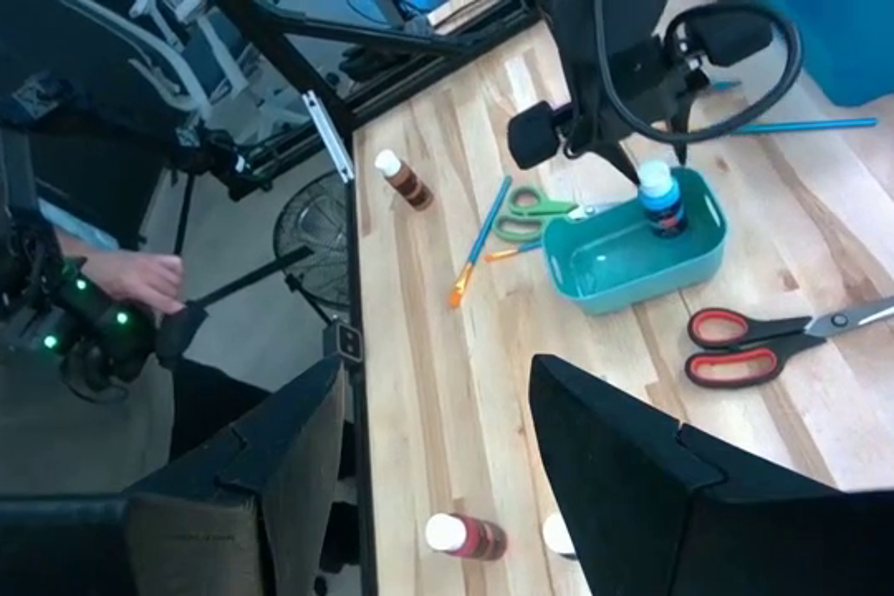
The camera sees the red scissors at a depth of 0.44 metres.
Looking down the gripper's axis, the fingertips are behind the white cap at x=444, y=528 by 0.24 metres.
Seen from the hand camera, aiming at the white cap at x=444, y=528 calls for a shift down.
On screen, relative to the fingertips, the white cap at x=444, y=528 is lower.
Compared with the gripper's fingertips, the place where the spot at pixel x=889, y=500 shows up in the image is lower.
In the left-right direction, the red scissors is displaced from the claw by 0.28 metres right.
